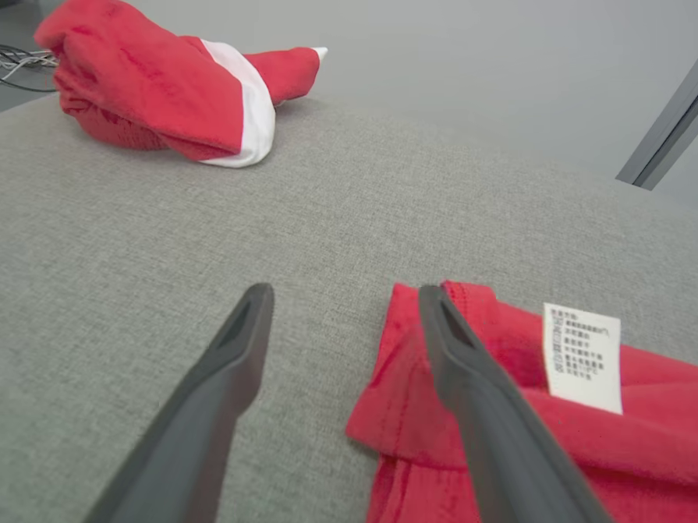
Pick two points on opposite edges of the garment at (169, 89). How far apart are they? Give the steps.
True span ~ 7.5 cm
Endpoints: (156, 148), (182, 37)
Span in the image = sqrt((182 - 156)**2 + (148 - 37)**2) = 114 px
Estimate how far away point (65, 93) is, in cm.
22.1
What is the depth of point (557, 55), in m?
0.537
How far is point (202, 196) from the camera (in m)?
0.215
